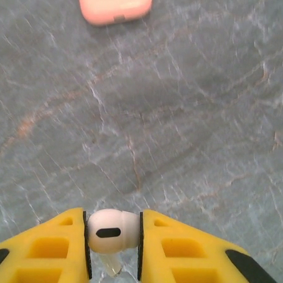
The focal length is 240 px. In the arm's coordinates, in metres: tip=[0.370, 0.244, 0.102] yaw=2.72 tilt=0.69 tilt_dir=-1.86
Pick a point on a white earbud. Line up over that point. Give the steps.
White earbud: at (112, 229)
Going straight down, the gripper lands at: (117, 222)
Error right in the image ≈ -0.001 m
Error up in the image ≈ -0.001 m
Image right, in the arm's axes = (cos(yaw), sin(yaw)) = (cos(2.72), sin(2.72)) = (-0.912, 0.409)
Image up, in the arm's axes = (-sin(yaw), cos(yaw)) = (-0.409, -0.912)
Move = error right × image right + error up × image up = -0.001 × (-0.912, 0.409) + (-0.001) × (-0.409, -0.912) = (0.001, 0.001) m
Target = tip + move = (0.370, 0.244) + (0.001, 0.001) = (0.371, 0.245) m
Length of the move = √(0.001² + 0.001²) = 0.001 m
Lined up before moving (within 0.02 m)? 0.001 < 0.02, so yes
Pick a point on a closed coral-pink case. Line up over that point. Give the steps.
Closed coral-pink case: at (114, 2)
Going straight down, the gripper lands at: (117, 222)
Error right in the image ≈ -0.008 m
Error up in the image ≈ 0.157 m
Image right, in the arm's axes = (cos(yaw), sin(yaw)) = (cos(2.72), sin(2.72)) = (-0.912, 0.409)
Image up, in the arm's axes = (-sin(yaw), cos(yaw)) = (-0.409, -0.912)
Move = error right × image right + error up × image up = -0.008 × (-0.912, 0.409) + 0.157 × (-0.409, -0.912) = (-0.057, -0.146) m
Target = tip + move = (0.370, 0.244) + (-0.057, -0.146) = (0.313, 0.098) m
Length of the move = √((-0.057)² + (-0.146)²) = 0.157 m
Lined up before moving (within 0.02 m)? 0.157 ≥ 0.02, so no
